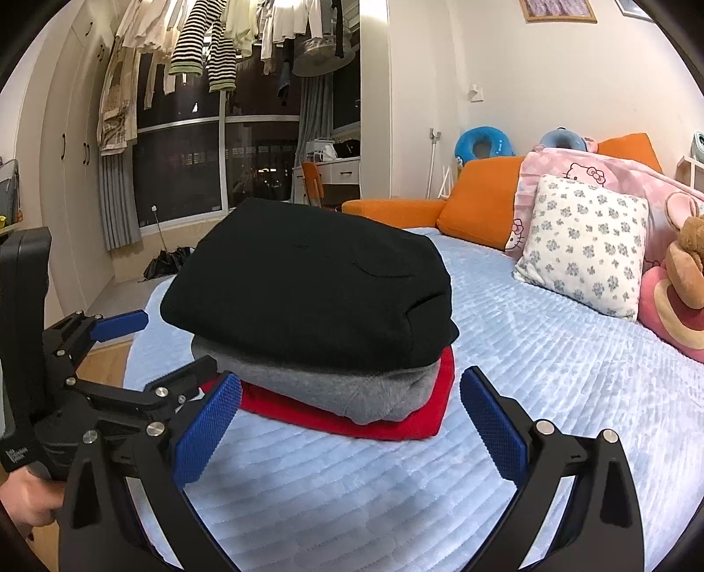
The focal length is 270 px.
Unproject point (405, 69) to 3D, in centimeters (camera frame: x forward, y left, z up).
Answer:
(99.6, -25.6, 110.6)

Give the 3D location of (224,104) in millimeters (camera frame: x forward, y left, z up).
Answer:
(1722, 1124, 1620)

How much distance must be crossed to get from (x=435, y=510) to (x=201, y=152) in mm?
2557

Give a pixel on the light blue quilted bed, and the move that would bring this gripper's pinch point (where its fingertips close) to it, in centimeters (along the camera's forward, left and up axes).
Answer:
(550, 396), offset (14.1, -26.1, -10.4)

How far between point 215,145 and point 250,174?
0.433 m

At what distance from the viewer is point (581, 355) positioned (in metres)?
0.336

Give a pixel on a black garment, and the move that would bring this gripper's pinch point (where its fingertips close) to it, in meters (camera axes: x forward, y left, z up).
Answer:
[308, 282], offset (0.090, 0.038, 0.044)

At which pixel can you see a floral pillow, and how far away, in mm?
(581, 247), 492 mm

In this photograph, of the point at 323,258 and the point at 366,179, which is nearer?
the point at 323,258

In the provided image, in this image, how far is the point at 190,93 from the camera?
5.025ft

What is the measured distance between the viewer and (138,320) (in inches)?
6.19

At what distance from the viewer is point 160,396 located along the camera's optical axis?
0.334 feet

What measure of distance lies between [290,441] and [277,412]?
1.34 inches

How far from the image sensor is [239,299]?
8.07 inches

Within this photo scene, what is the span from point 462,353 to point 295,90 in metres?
2.672

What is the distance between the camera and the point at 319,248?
24.7 cm

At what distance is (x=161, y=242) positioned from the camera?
5.926 feet

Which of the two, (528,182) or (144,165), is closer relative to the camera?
(528,182)

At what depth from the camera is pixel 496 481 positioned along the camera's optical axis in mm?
182

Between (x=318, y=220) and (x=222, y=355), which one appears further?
(x=318, y=220)
